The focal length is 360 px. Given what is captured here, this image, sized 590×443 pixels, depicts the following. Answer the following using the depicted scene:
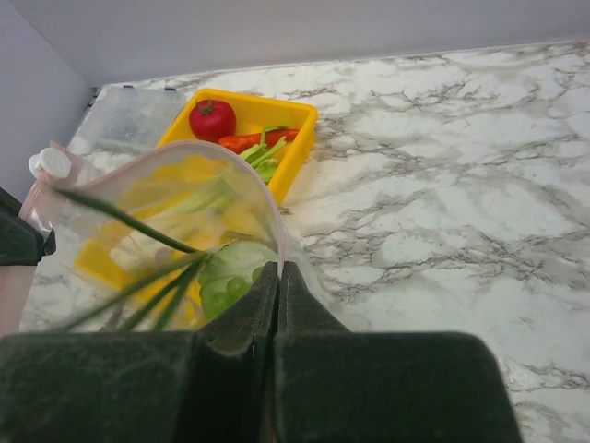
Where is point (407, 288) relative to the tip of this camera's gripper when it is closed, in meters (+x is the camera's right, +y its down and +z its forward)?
(0.144, 0.061, 0.301)

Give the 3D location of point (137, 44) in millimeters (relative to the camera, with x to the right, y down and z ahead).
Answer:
(-336, -375, 754)

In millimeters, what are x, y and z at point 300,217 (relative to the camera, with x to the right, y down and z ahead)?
(5, -9, 540)

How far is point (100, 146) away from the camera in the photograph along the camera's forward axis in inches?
29.55

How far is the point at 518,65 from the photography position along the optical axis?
22.32 inches

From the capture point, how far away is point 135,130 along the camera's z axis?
2.300 feet

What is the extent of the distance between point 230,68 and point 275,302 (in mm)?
756

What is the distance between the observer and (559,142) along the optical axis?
0.487 meters

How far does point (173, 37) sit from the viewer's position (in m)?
0.720

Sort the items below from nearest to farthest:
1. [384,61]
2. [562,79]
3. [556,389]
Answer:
1. [556,389]
2. [562,79]
3. [384,61]

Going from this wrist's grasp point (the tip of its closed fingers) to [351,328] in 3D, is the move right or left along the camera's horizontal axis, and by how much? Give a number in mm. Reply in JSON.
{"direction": "right", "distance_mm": 73}

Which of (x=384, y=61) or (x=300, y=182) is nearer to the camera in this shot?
(x=300, y=182)

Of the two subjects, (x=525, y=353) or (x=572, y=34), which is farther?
(x=572, y=34)

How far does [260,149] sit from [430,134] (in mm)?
265

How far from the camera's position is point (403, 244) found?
18.84 inches

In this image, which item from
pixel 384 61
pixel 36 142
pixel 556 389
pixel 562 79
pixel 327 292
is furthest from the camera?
pixel 36 142

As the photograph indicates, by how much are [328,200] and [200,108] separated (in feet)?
0.905

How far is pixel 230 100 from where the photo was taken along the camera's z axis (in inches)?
24.55

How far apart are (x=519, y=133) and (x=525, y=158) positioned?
0.144ft

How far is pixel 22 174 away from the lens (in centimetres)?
75.0

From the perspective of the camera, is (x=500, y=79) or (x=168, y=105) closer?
(x=500, y=79)

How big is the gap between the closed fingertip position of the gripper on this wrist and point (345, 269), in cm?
34.4

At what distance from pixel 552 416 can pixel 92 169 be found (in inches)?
31.82

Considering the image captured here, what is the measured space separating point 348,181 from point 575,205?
0.291 m

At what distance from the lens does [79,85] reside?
86.9 cm

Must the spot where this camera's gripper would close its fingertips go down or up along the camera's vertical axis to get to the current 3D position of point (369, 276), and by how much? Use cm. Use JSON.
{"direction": "down", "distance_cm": 4.9}

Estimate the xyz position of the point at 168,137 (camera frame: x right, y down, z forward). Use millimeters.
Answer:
(-219, -146, 612)
